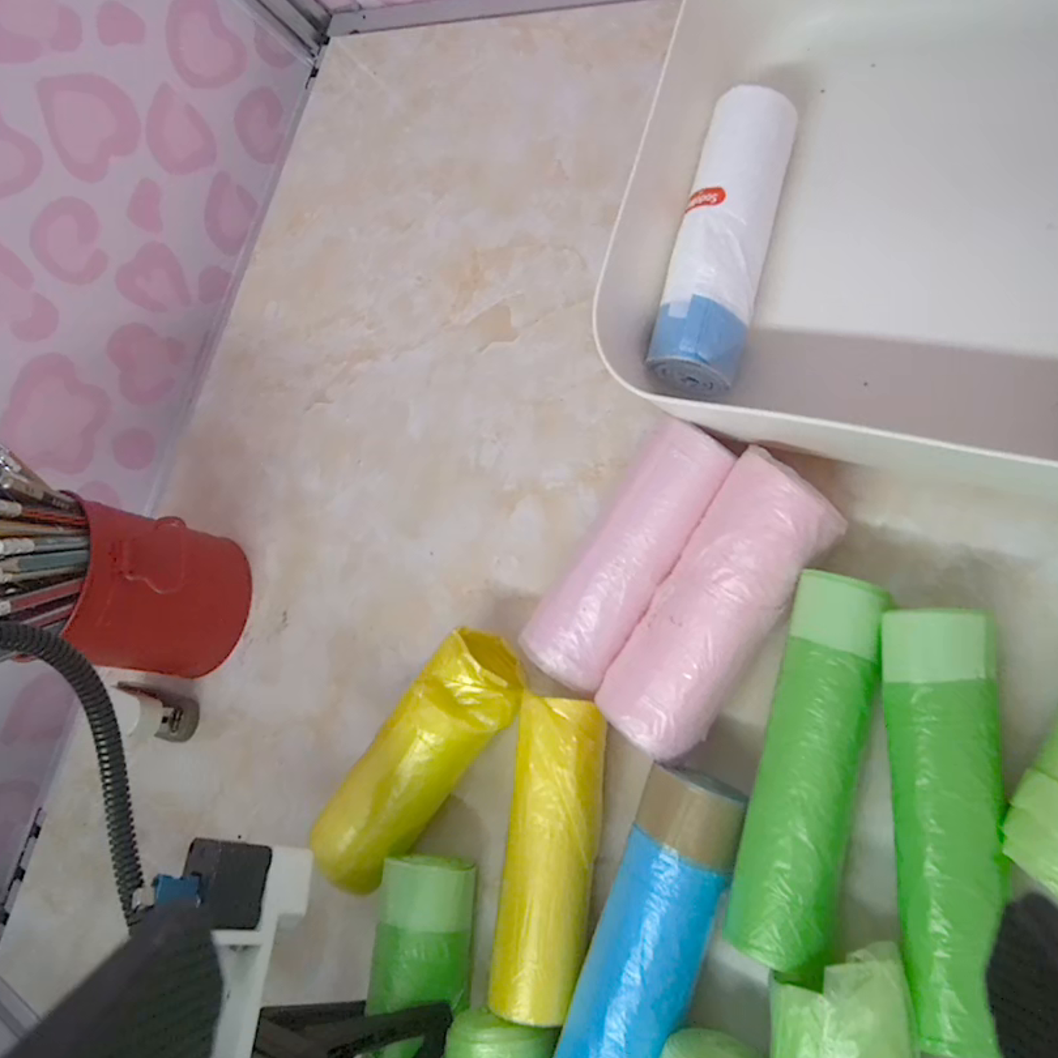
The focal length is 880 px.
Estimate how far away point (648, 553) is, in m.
0.41
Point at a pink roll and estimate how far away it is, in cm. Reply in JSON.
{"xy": [767, 532], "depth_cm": 38.4}
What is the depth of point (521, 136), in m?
0.59
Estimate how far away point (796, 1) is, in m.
0.48
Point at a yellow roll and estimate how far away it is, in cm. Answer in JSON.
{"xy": [453, 712], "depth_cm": 43.5}
